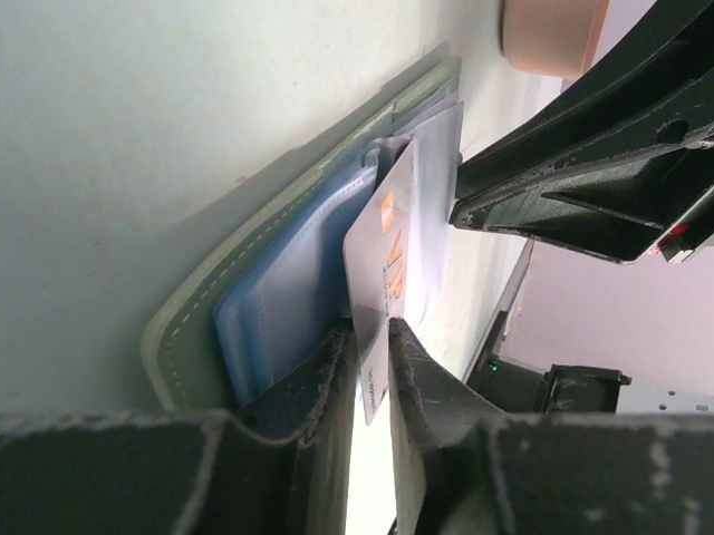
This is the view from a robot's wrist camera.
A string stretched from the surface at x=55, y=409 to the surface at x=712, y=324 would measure 83.5 cm.
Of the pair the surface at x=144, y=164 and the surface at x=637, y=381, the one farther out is the surface at x=637, y=381.
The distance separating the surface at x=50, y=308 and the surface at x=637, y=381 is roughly 49.7 cm.
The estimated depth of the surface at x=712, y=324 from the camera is 68.1 cm.
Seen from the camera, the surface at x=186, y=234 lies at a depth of 8.7 cm.
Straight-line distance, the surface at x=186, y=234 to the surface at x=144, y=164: 1.6 cm.
